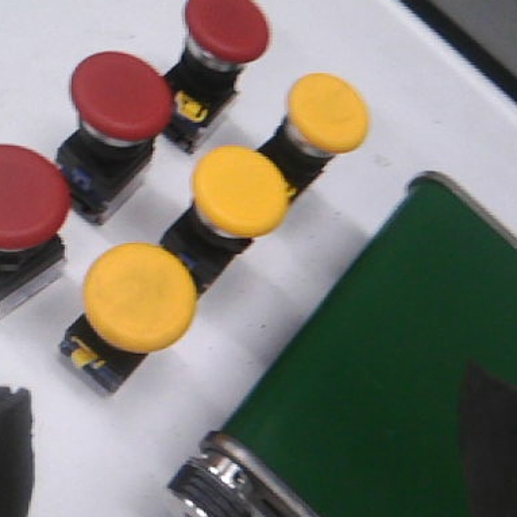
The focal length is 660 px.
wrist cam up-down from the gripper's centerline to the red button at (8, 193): 0.8 inches up
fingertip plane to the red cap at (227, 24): 7.9 inches
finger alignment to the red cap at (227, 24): 0.2 inches left and 2.9 inches up
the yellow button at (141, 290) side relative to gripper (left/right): Left
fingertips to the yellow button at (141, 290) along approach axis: 4.3 inches
